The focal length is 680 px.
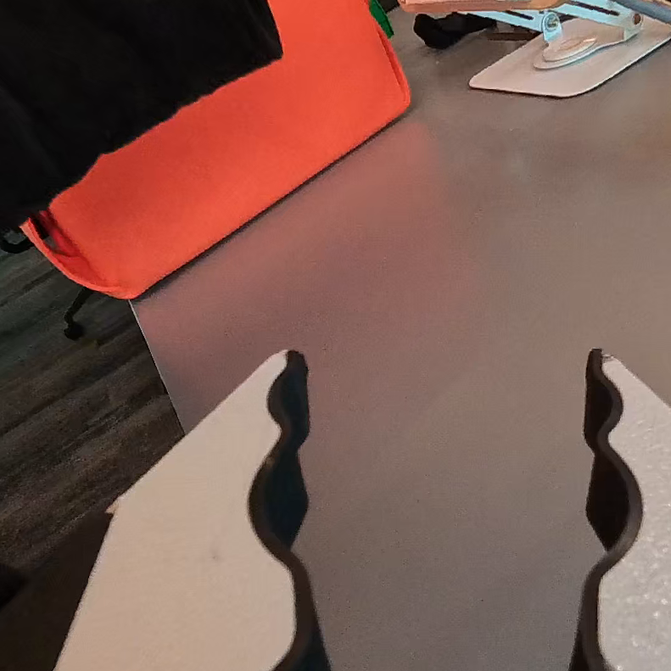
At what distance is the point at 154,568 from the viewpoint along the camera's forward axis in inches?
3.34

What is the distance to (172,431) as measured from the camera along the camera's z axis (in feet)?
6.65

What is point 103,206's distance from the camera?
2.394 feet

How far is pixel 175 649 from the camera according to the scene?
0.239ft

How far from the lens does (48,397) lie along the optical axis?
8.694ft

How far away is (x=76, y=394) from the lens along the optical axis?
2.55 meters

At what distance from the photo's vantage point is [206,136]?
2.482 ft
